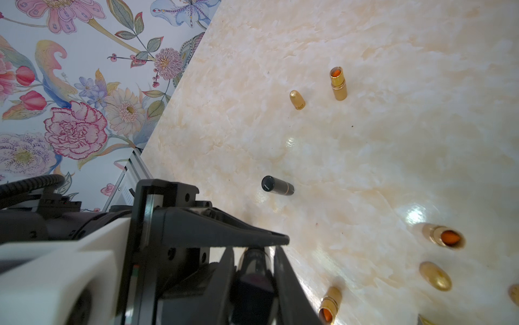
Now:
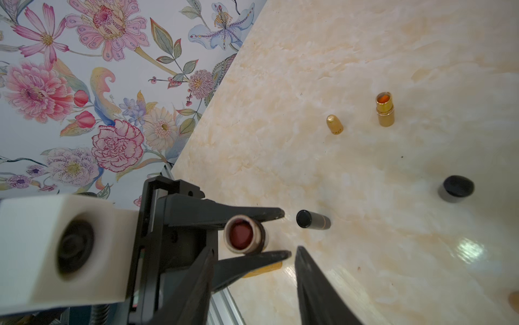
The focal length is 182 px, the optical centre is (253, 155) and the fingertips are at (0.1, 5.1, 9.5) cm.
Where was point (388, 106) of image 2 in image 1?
[339, 80]
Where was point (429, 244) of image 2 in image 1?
[370, 197]
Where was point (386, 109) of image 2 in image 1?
[339, 82]
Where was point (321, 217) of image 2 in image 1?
[285, 183]
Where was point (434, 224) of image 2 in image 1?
[374, 180]
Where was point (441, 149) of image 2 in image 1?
[382, 118]
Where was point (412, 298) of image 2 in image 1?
[356, 241]
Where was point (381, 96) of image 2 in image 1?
[334, 70]
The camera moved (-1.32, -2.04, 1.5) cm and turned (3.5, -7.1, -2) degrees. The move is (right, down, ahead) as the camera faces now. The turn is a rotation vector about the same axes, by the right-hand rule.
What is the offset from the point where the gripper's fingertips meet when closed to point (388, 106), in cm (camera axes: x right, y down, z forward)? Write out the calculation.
In image 1: (339, 80)
Lens distortion: small
With the camera's turn undone = (339, 80) rotated by (-3.5, 7.1, 2) degrees = (369, 92)
Shift in x = 369 - 388 = -19 px
Pixels from centre = 369 - 253 = 116 px
Depth = (focal length * move right - pixels from centre * move ahead) / shift = (182 * (-1.32) - 116 * 1.5) / (-19) = (-240.24 - 174) / (-19) = -414.24 / (-19) = 21.8 cm
Right of the camera ~ 16.2 cm
Down from the camera ~ -5.5 cm
Offset = (right, down, depth) - fingertips = (16.2, -5.5, 21.8) - (0.1, 5.1, 9.5) = (16.1, -10.6, 12.3) cm
Between the fingers? no
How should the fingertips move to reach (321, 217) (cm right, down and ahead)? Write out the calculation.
In image 1: (285, 183)
Lens distortion: small, but non-square pixels can throw off triangulation
Depth by eye ~ 23.8 cm
Right of the camera ~ 9.0 cm
Down from the camera ~ 7.5 cm
Offset = (right, down, depth) - fingertips = (9.0, 7.5, 23.8) - (0.1, 5.1, 9.5) = (8.9, 2.4, 14.3) cm
Between the fingers? no
